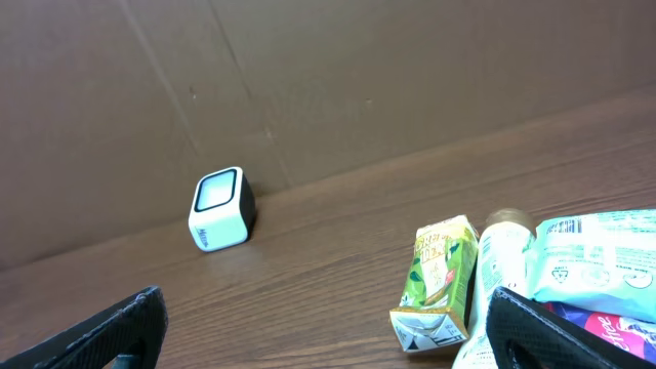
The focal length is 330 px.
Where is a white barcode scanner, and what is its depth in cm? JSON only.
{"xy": [221, 214], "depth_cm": 51.0}
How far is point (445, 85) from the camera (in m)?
0.55
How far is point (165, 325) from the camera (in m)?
0.10
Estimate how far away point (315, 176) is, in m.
0.65
